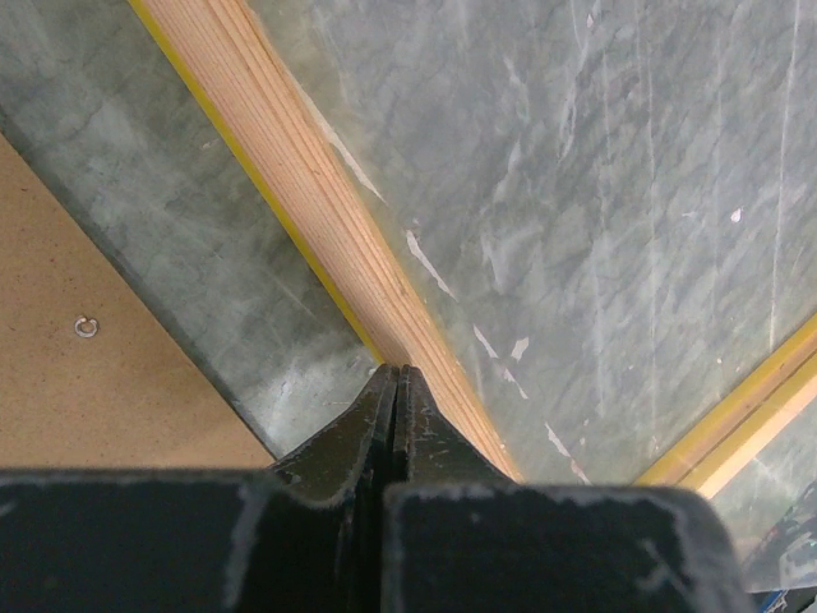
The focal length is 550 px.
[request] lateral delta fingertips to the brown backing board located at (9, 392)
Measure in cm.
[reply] Laterally, the brown backing board located at (9, 392) lies away from the gripper tips by 8.7 cm left.
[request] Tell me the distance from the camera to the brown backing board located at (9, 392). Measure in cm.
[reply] The depth of the brown backing board located at (9, 392) is 12.2 cm.
